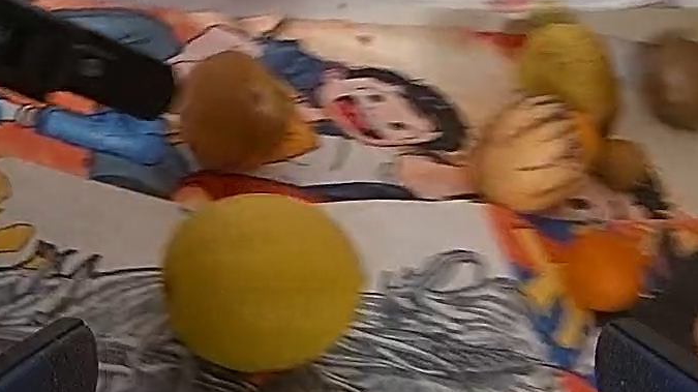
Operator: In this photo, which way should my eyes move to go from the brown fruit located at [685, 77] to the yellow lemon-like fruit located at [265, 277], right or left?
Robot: Left.
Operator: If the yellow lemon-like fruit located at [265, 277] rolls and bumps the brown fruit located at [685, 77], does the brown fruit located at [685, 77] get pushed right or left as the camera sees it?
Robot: Right.
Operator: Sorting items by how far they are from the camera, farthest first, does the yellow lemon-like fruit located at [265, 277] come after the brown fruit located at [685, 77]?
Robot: Yes.
